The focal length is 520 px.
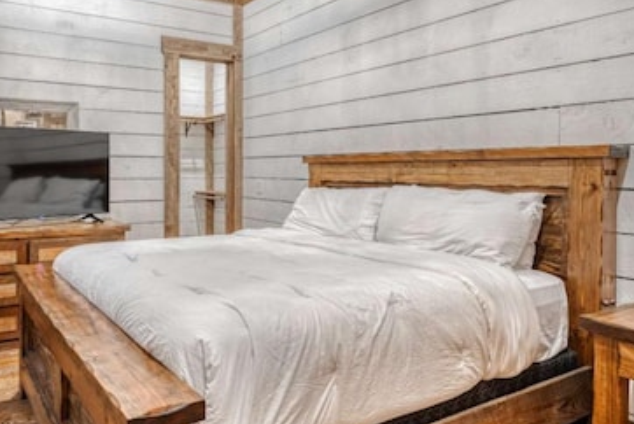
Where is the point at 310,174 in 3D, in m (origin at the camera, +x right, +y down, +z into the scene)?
(-0.06, -0.27, 3.72)

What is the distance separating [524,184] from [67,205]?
281 centimetres

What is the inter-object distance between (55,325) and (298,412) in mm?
833

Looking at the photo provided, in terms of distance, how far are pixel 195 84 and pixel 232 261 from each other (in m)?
4.39

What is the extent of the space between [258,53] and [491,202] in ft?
8.70

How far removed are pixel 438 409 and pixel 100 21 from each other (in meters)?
3.53

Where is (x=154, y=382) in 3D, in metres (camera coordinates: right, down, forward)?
(-0.38, 0.40, 1.18)

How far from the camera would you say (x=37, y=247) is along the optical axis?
308 cm

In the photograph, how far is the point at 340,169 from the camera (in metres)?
3.48

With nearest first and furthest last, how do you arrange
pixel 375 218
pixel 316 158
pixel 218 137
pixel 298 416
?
pixel 298 416
pixel 375 218
pixel 316 158
pixel 218 137

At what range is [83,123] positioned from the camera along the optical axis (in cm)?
372

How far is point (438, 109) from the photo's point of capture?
120 inches

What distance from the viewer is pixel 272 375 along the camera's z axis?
1317 millimetres

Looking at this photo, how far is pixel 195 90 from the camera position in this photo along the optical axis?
5.94m

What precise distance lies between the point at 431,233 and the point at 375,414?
1164 millimetres

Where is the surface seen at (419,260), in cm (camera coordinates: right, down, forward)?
(39, 19, 219)

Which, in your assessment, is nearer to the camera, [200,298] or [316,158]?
[200,298]

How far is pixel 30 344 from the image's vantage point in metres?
2.26

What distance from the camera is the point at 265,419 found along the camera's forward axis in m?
1.29

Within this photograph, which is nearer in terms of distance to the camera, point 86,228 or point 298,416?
point 298,416

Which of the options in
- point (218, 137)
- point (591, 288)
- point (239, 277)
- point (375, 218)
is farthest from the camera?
point (218, 137)

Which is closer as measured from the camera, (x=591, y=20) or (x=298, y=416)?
(x=298, y=416)

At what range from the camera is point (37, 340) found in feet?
6.93
